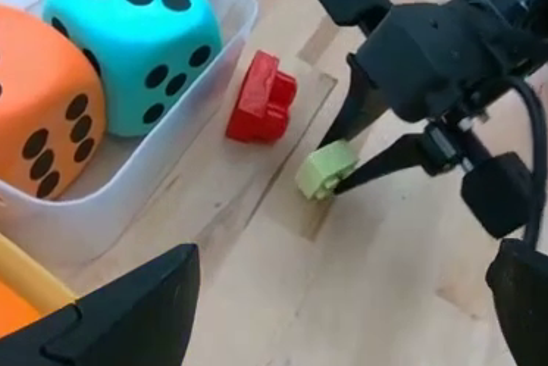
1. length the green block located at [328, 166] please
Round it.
5 cm.
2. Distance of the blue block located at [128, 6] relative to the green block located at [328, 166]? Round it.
15 cm.
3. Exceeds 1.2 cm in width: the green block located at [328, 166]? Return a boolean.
True
